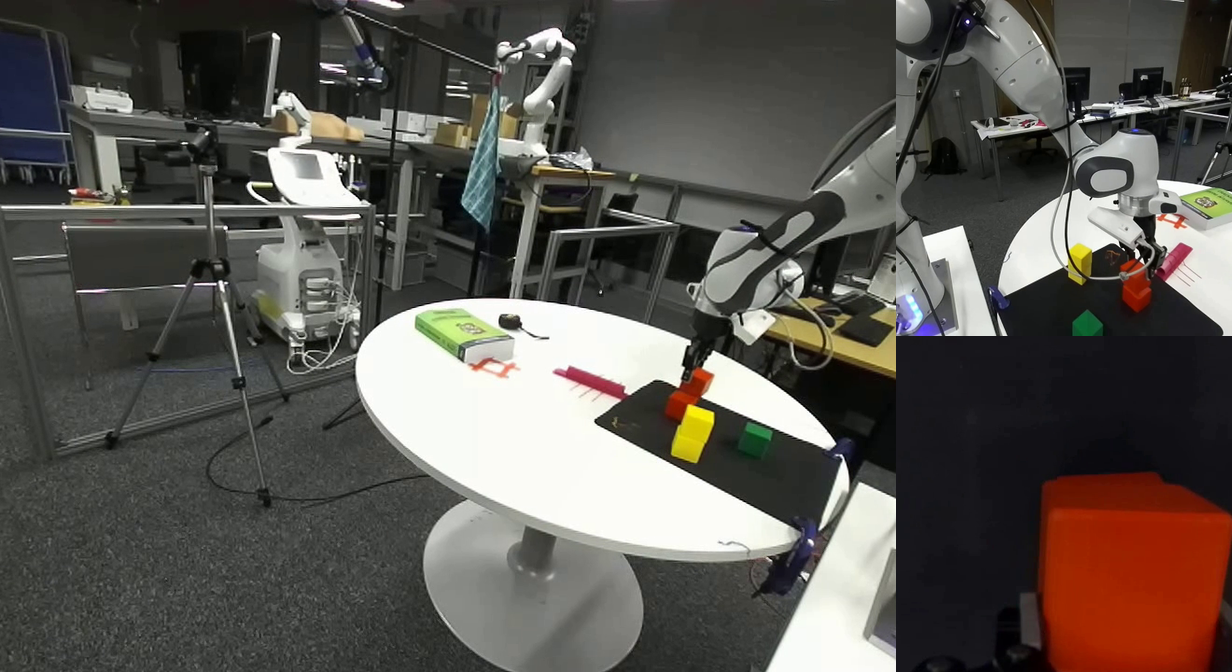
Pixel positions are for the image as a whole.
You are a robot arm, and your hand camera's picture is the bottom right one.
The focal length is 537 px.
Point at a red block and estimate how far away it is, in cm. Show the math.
Pixel: (1138, 593)
Endpoints: (1039, 572), (1224, 579)
Apparent size = sqrt((1224 - 1039)^2 + (579 - 572)^2) = 185 px
Actual size ≈ 5.3 cm
Depth = focal length * actual size / apparent size = 537 * 5.3 / 185 = 15.4 cm
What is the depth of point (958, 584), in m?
0.312
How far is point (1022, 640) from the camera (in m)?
0.143
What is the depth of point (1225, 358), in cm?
24.9
